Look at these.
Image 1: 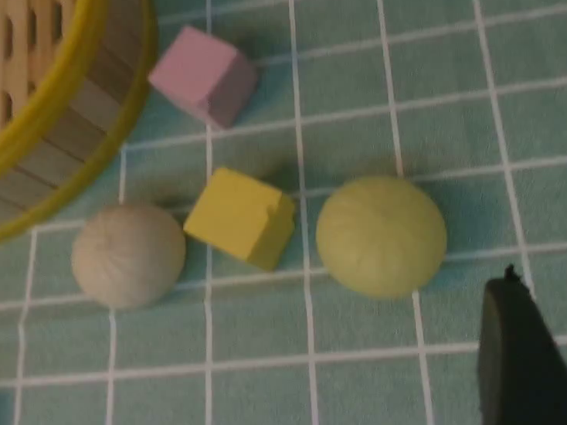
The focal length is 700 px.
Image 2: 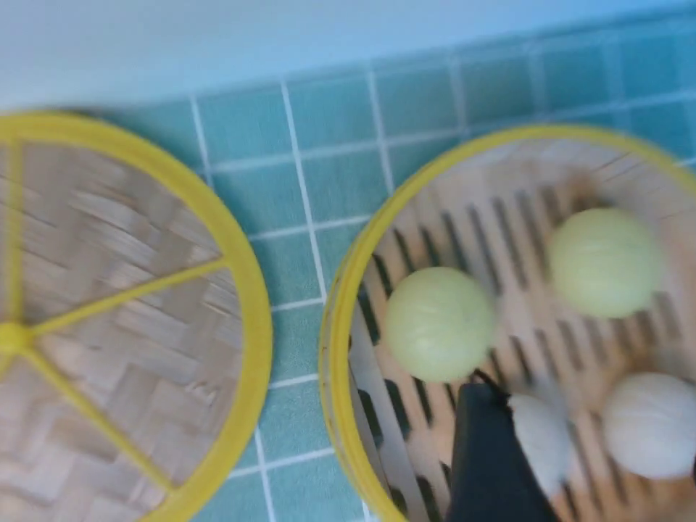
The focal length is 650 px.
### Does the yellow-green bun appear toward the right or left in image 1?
right

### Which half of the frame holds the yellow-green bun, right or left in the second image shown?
right

